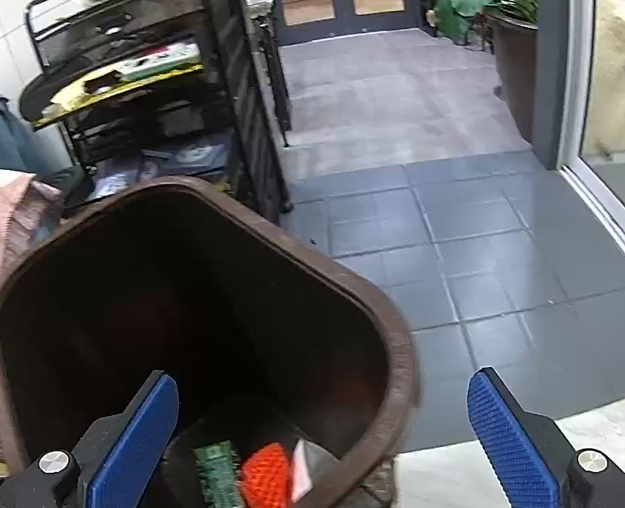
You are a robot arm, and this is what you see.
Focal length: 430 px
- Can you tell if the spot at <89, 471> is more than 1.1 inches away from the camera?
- yes
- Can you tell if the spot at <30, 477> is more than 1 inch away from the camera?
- yes
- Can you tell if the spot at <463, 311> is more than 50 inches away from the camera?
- no
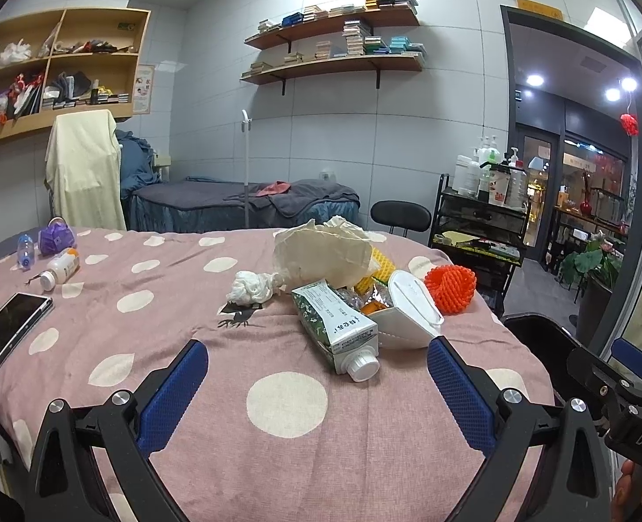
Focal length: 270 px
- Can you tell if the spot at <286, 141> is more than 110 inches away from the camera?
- no
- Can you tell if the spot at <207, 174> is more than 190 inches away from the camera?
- no
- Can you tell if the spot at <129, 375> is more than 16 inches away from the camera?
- no
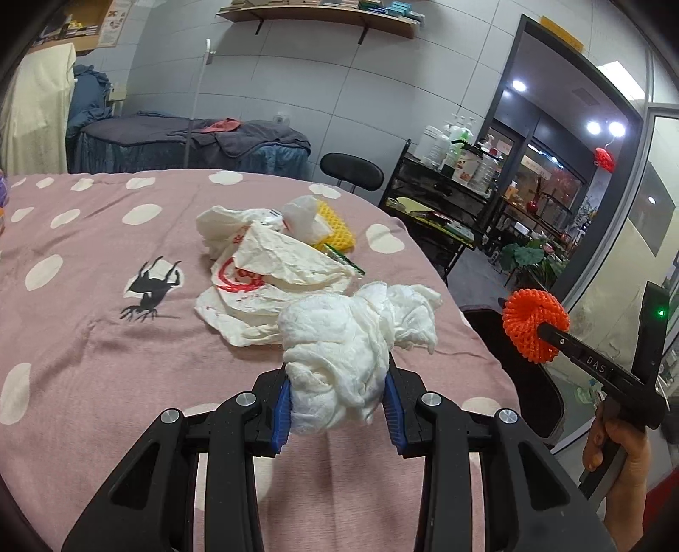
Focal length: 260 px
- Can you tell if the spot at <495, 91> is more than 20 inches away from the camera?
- yes
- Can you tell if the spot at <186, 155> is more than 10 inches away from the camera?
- yes
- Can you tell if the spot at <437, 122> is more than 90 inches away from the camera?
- no
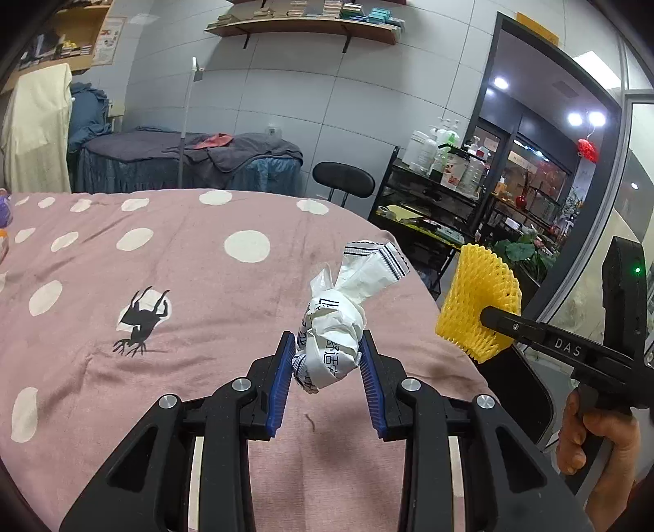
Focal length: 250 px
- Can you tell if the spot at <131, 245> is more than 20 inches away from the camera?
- no
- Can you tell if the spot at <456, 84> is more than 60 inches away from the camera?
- no
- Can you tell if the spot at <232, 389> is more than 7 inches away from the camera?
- no
